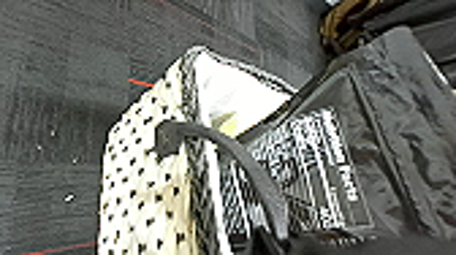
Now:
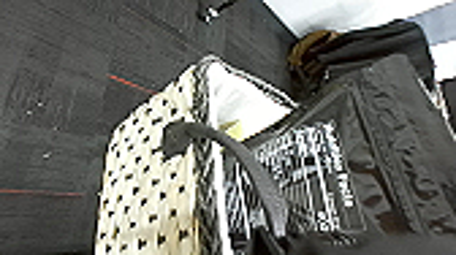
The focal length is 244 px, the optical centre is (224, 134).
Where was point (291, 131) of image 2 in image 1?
[288, 122]
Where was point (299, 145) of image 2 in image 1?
[297, 136]
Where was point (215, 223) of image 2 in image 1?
[211, 226]
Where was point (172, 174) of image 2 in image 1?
[166, 176]
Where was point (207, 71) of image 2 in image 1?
[194, 64]
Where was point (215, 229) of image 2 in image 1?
[212, 232]
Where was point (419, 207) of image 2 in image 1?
[431, 199]
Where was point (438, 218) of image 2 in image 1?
[453, 211]
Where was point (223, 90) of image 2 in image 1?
[214, 82]
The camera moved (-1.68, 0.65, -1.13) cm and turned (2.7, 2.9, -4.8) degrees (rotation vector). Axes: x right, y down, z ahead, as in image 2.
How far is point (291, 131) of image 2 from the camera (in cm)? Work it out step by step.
Match in image 1: (288, 122)
Lens distortion: small
Corrected for the turn = (288, 122) rotated by (-2.7, -2.9, 4.8) degrees = (275, 138)
Parallax in x = 275 - 291 = -16 px
Pixels from centre = 275 - 224 = 51 px
Depth = (focal length * move right - pixels from centre * move ahead) / parallax = (244 * (-1.68) - 51 * (-1.13)) / (-16) = (-409.92 - (-57.63)) / (-16) = -352.29 / (-16) = 22.0 cm
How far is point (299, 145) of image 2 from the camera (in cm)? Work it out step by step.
Match in image 1: (297, 136)
Lens distortion: small
Corrected for the turn = (297, 136) rotated by (-2.7, -2.9, 4.8) degrees = (283, 153)
Parallax in x = 283 - 299 = -16 px
Pixels from centre = 283 - 224 = 59 px
Depth = (focal length * move right - pixels from centre * move ahead) / parallax = (244 * (-1.68) - 59 * (-1.13)) / (-16) = (-409.92 - (-66.67)) / (-16) = -343.25 / (-16) = 21.5 cm
